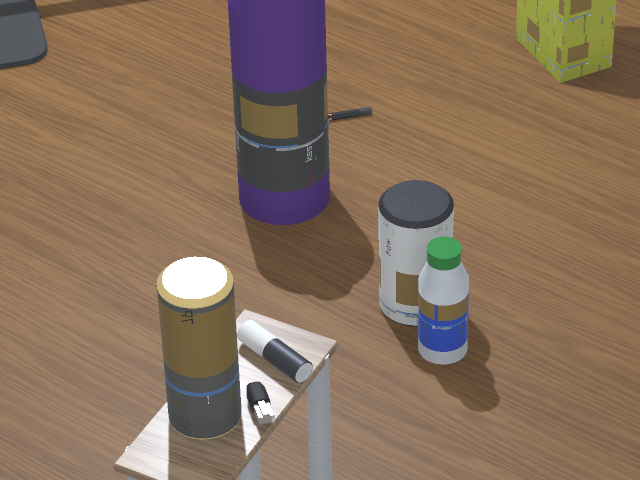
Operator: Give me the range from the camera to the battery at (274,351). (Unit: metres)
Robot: The depth is 1.69 meters.
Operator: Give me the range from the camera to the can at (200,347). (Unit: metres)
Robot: The depth is 1.58 meters.
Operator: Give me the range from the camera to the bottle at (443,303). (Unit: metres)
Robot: The depth is 1.97 meters.
